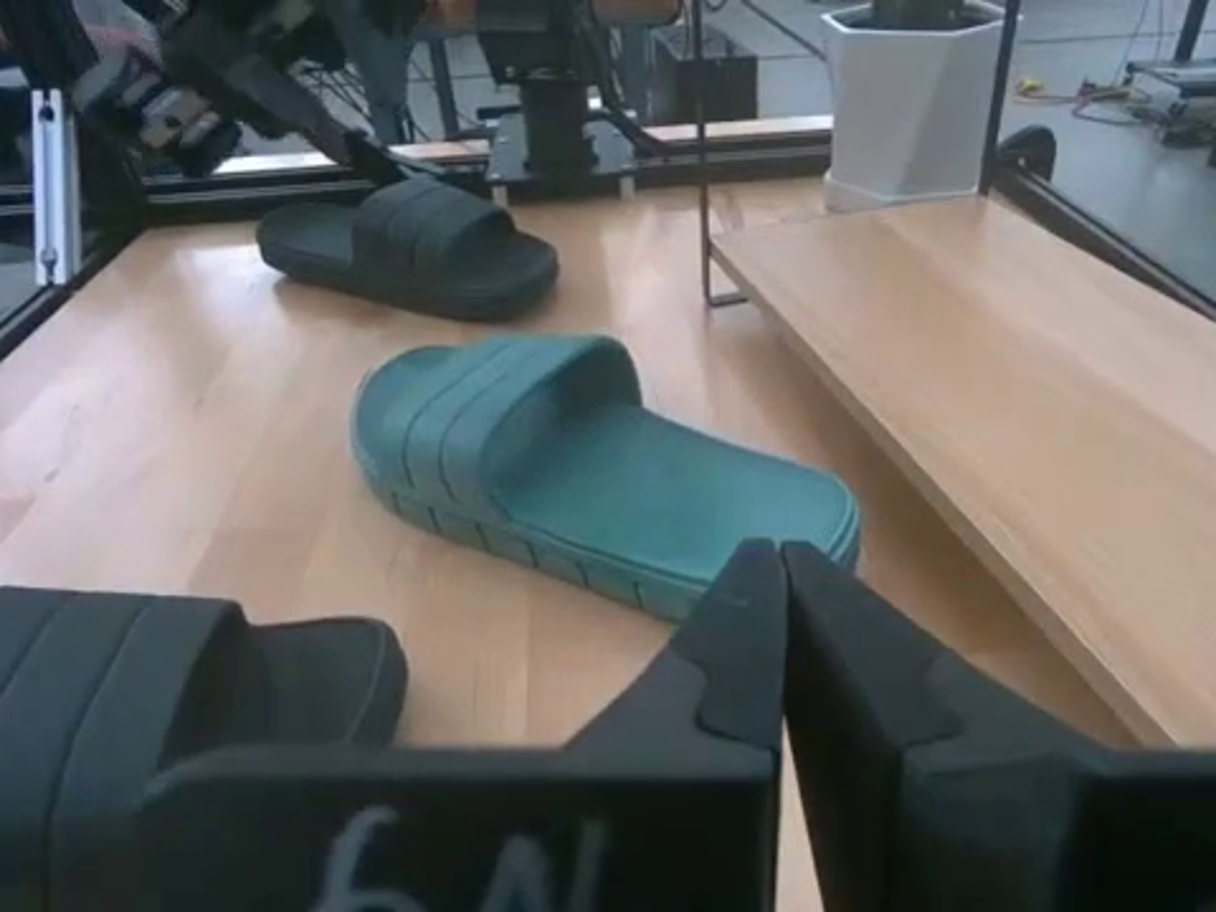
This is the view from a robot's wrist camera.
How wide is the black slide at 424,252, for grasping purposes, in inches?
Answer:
That'd be about 3.6in.
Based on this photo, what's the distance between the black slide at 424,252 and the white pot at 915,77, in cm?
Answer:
Just about 35.3cm.
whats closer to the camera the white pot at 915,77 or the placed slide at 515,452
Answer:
I'd say the placed slide.
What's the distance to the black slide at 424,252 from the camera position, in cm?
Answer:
About 51.4cm.
